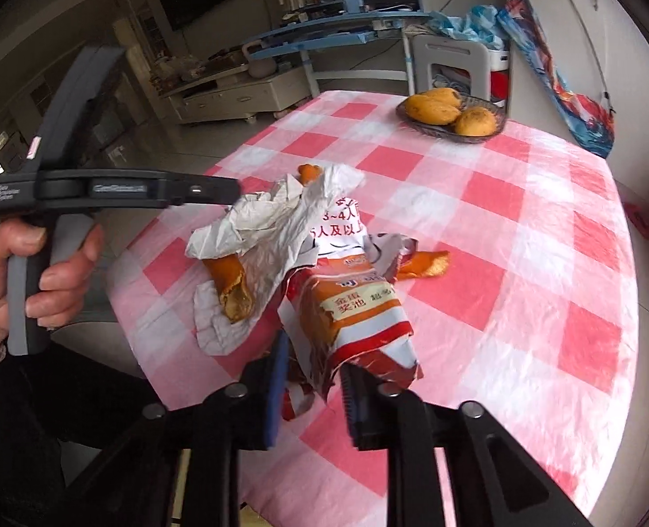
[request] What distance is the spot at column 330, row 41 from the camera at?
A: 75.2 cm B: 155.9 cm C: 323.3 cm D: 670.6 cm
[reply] A
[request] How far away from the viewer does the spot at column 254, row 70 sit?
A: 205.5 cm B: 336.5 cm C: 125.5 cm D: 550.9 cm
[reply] C
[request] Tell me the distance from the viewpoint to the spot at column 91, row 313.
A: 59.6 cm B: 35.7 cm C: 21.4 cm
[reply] B
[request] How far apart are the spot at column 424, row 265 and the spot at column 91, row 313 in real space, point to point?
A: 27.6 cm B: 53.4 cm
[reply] B
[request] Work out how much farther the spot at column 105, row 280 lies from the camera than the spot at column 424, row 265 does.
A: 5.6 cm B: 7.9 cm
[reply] B
